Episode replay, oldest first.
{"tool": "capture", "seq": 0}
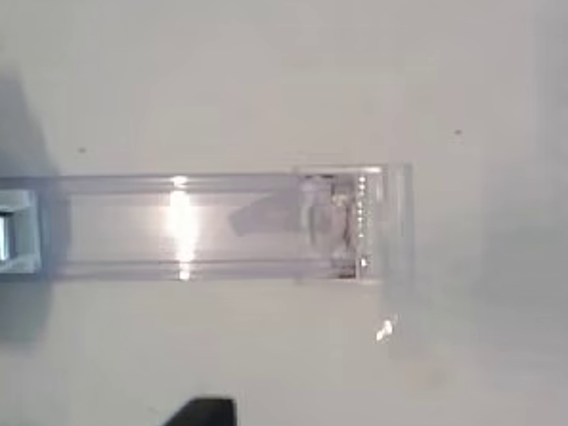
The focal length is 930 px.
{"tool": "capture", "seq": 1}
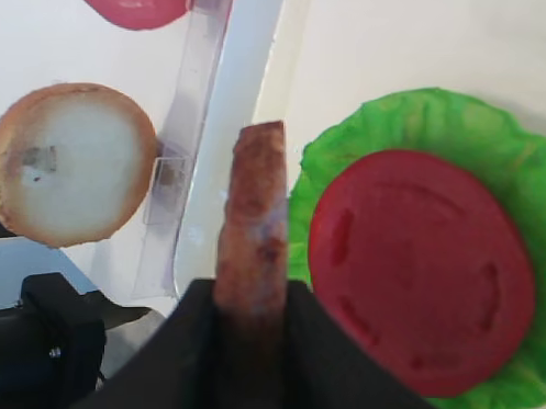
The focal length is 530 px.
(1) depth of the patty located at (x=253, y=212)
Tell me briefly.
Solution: Approximately 111 mm.
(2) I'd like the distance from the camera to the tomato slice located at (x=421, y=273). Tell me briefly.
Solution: Approximately 186 mm.
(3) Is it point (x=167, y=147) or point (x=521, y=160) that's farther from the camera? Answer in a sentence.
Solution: My answer is point (x=167, y=147).
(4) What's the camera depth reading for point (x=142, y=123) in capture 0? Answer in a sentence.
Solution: The camera is 310 mm from point (x=142, y=123) in capture 0.
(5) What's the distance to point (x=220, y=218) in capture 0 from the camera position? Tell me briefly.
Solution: Somewhere near 308 mm.
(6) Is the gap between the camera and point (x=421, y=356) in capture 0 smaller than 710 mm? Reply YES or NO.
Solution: YES.
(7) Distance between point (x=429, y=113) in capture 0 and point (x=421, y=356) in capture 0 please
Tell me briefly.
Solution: Straight line: 79 mm.
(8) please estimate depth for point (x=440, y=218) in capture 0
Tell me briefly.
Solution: 298 mm or so.
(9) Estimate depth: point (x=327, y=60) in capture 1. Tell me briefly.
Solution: Close to 244 mm.
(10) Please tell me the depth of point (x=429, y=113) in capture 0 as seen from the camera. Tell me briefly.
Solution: Looks like 296 mm.
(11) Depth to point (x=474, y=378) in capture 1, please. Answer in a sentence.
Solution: That's 177 mm.
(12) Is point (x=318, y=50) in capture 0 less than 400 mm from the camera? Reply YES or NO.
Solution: YES.
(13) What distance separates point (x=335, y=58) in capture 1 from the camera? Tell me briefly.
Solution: Somewhere near 241 mm.
